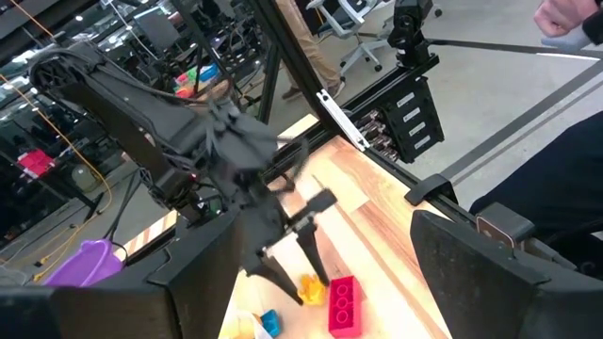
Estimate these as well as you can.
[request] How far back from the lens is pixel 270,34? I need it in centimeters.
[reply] 55.3 cm
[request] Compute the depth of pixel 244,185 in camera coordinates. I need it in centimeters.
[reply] 35.0 cm
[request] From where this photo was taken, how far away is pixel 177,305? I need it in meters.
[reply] 0.061 m
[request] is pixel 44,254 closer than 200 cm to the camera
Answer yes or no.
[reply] no
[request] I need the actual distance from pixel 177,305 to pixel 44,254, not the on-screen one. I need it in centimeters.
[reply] 486.4 cm
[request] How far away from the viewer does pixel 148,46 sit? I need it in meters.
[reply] 2.863 m
